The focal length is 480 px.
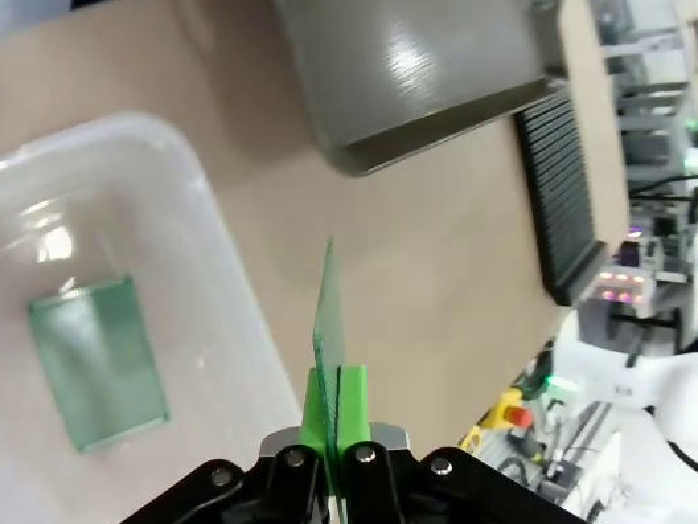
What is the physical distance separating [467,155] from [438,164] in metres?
0.056

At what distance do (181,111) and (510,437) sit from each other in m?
0.934

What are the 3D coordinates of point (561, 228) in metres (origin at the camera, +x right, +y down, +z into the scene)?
(0.325, -0.051, 0.683)

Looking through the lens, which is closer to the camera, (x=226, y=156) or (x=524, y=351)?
(x=226, y=156)

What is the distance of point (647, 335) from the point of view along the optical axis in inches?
132.94

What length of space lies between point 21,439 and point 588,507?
1.423 metres

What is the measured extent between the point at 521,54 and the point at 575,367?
74.4 cm

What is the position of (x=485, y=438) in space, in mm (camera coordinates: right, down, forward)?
(281, 358, 904)

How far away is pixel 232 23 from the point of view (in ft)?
1.145

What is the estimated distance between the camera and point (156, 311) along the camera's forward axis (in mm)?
333

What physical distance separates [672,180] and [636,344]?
6.706 feet

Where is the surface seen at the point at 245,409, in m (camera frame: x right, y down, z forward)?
(-0.088, 0.127, 0.391)

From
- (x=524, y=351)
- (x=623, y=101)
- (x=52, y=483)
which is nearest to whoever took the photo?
(x=52, y=483)

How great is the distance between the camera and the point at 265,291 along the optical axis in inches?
15.55

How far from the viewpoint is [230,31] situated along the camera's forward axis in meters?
0.349

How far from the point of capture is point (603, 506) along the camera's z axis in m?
1.195

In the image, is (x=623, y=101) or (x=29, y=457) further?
(x=623, y=101)

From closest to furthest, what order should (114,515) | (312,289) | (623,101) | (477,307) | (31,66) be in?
(31,66) < (114,515) < (312,289) < (477,307) < (623,101)

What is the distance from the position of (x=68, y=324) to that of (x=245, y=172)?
7.09 inches

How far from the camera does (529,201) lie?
2.145ft

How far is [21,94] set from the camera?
25.6cm

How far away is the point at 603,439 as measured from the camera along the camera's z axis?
121.0 centimetres

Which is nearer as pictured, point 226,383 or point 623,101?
point 226,383
